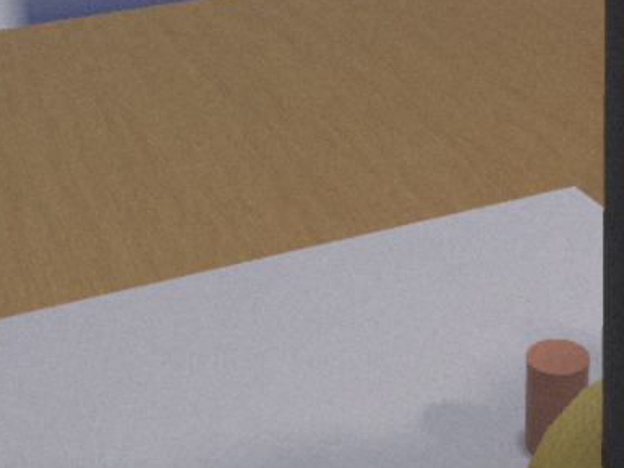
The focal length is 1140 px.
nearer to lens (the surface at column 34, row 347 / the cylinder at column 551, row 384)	cylinder at column 551, row 384
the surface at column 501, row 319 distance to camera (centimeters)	75
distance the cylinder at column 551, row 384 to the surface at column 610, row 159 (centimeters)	27
